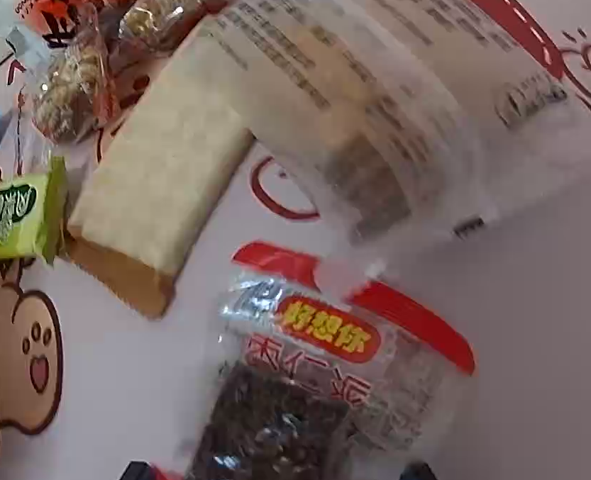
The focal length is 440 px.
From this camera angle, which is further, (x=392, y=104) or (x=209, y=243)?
(x=209, y=243)

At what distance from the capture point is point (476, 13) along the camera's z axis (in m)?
0.11

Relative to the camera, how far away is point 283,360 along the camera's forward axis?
0.11 metres

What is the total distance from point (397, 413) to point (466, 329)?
35 mm

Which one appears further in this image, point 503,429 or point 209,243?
point 209,243

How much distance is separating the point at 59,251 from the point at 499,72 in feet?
0.56

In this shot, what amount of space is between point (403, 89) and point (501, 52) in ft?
0.11

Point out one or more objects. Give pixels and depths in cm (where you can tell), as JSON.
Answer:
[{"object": "dark square bar", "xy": [275, 427], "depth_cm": 10.1}, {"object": "clear cake pack", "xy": [389, 80]}, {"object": "tan wafer pack", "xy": [162, 186], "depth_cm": 14.9}]

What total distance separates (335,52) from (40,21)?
15.7cm

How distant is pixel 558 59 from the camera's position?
5.53 inches

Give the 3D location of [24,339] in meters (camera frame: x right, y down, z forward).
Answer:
(-0.122, 0.038, 0.164)

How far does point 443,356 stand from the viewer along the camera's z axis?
106 mm

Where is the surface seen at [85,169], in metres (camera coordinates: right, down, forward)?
(-0.095, -0.037, 0.183)

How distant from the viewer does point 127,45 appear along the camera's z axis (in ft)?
0.57

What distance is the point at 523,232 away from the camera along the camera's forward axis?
12.3 centimetres

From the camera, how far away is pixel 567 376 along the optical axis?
106mm

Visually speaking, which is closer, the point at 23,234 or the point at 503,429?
the point at 503,429

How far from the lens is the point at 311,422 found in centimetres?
10.0
